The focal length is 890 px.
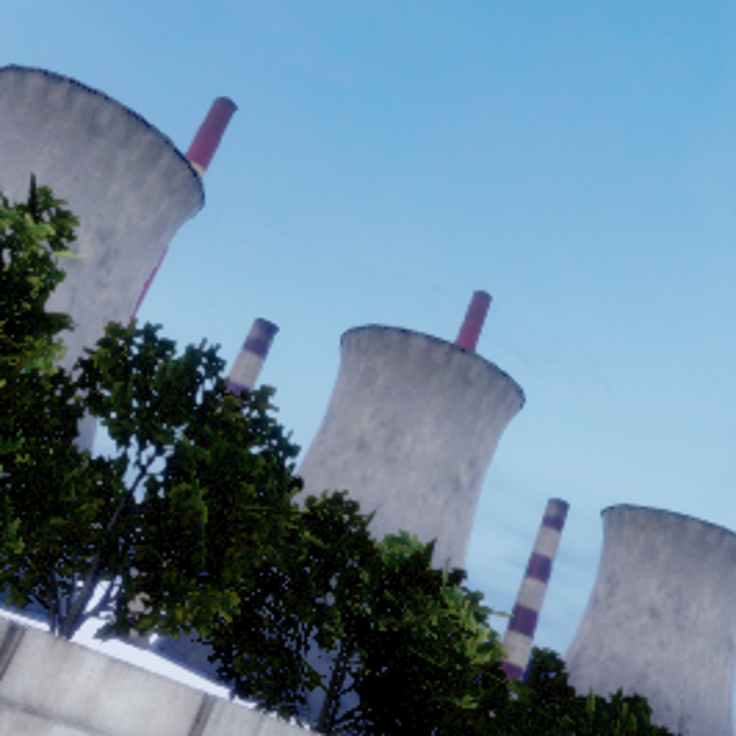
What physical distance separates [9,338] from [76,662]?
19.1 ft

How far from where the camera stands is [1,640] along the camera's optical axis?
36.4 ft

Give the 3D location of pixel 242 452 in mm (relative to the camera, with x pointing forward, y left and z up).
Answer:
(17923, 2610, -1721)

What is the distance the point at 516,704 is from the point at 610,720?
8.08 feet

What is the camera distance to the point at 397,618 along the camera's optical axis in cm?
2098

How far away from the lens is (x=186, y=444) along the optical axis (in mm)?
15864

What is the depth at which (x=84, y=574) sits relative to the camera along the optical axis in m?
18.2

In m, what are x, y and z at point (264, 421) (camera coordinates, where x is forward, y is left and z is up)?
(17.29, 2.08, -1.06)

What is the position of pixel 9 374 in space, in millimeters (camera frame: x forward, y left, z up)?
(14437, 5986, -123)

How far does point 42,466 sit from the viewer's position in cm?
1432

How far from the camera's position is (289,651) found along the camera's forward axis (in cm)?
1980

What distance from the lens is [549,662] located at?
23.9 m

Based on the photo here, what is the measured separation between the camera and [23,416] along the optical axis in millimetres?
15032

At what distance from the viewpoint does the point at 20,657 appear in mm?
11345
